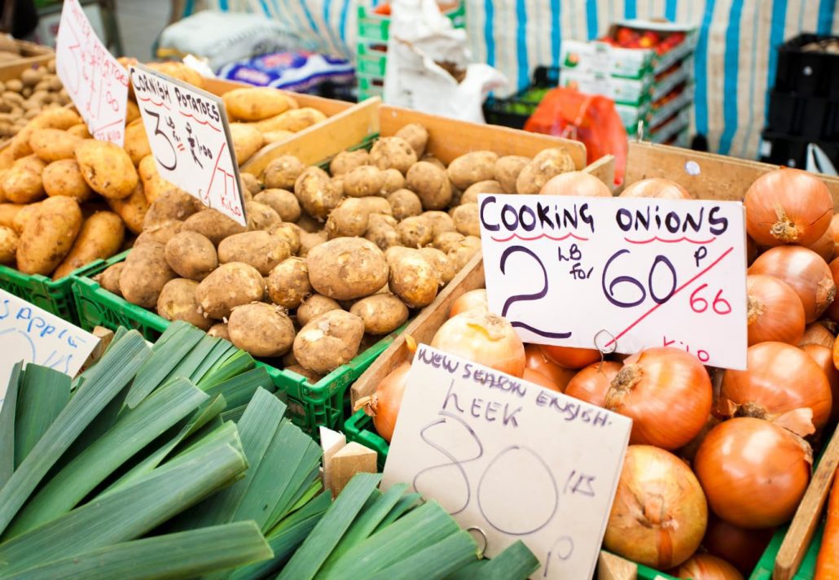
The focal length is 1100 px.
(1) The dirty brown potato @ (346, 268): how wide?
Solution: roughly 0.3 ft
